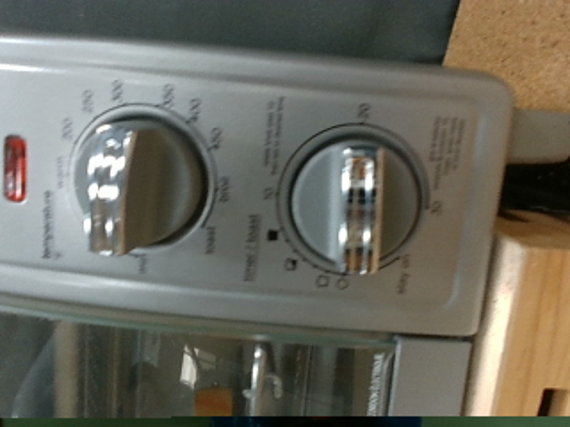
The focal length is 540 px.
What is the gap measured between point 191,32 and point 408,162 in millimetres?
295

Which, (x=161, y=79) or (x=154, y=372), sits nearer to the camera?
(x=161, y=79)

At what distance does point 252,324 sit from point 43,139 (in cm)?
8.1

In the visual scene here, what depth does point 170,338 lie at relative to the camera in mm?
174

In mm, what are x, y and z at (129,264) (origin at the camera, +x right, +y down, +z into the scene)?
(-49, 15, 161)

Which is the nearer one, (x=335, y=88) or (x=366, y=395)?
(x=335, y=88)

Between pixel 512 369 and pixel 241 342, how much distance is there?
0.270 feet

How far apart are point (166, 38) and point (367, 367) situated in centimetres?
31.5

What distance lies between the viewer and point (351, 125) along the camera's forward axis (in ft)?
0.500

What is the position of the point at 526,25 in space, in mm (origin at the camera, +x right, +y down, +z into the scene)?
(122, -99, 290)

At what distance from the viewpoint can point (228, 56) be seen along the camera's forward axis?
0.150 meters

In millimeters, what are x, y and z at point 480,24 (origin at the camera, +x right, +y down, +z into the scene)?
(116, -118, 343)

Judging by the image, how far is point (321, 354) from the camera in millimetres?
172

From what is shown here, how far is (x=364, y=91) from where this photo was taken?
0.151 metres

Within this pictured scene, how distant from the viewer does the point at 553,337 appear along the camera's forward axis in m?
0.161

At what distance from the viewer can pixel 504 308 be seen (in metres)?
0.161

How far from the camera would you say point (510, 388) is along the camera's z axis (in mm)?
164

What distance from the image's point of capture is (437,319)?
0.540ft

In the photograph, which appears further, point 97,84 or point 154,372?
point 154,372

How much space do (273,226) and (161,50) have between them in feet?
0.191
